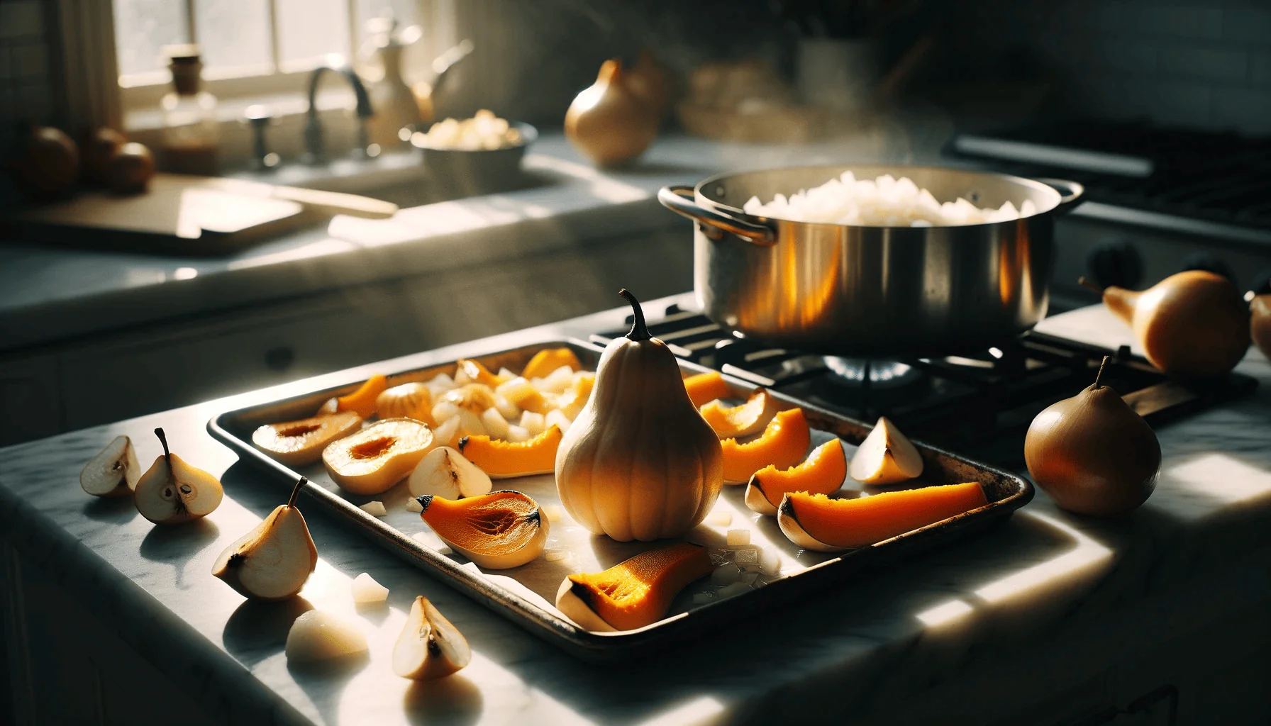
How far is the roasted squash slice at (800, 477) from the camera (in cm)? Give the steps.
Edges: (745, 502), (845, 461)
True size: about 8.2 cm
Size in the image = sqrt((845 - 745)^2 + (502 - 461)^2) = 108 px
Focal length: about 1250 px
Depth = focal length * true size / size in the image = 1250 * 8.2 / 108 = 94.9 cm
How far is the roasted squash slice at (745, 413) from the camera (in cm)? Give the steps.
Edges: (708, 423), (778, 404)
True size: about 6.3 cm
Size in the image = sqrt((778 - 708)^2 + (423 - 404)^2) = 73 px
Depth = focal length * true size / size in the image = 1250 * 6.3 / 73 = 107.9 cm
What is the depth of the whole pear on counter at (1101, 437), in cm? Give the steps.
Edges: (1062, 399), (1128, 511)
True size: about 9.7 cm
Size in the image = sqrt((1128 - 1062)^2 + (511 - 399)^2) = 130 px
Depth = focal length * true size / size in the image = 1250 * 9.7 / 130 = 93.3 cm
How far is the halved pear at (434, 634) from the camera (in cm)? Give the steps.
Edges: (423, 596), (423, 680)
True size: about 4.9 cm
Size in the image = 680 - 596 = 84 px
Depth = focal length * true size / size in the image = 1250 * 4.9 / 84 = 72.9 cm
